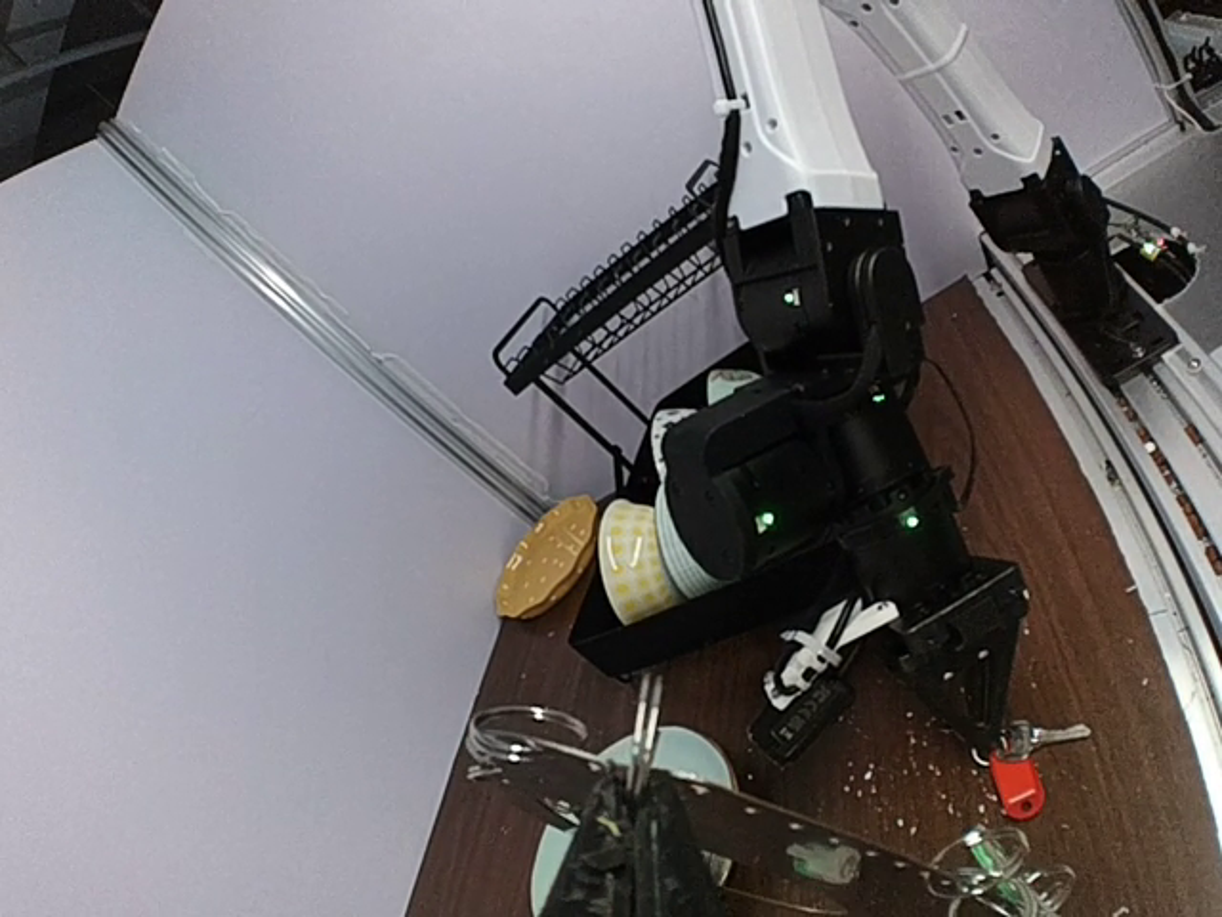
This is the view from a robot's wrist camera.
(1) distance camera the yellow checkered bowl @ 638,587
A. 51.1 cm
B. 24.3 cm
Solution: A. 51.1 cm
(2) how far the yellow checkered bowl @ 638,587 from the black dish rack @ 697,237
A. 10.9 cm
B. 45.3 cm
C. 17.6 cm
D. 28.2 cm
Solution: D. 28.2 cm
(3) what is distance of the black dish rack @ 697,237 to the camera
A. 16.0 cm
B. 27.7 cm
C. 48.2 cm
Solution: C. 48.2 cm
